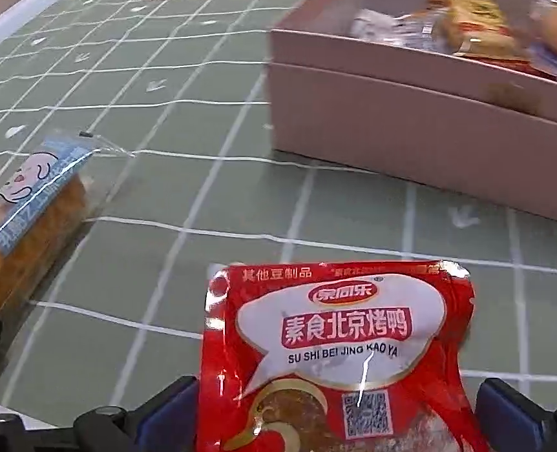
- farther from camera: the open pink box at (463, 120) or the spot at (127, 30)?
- The spot at (127, 30).
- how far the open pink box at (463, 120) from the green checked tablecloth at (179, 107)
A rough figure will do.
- 170 millimetres.
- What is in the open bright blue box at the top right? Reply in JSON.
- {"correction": "the open box at the top right is dull pink, not bright blue", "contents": "small wrapped packets"}
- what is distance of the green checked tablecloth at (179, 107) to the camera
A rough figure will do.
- 283 millimetres.
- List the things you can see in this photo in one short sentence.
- There is a red packet, a clear and blue packet with brown contents, a pink box of wrapped packets, a green checked tablecloth and dark gripper fingers.
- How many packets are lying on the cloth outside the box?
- Two packets.
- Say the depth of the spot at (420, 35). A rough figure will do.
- 252 millimetres.
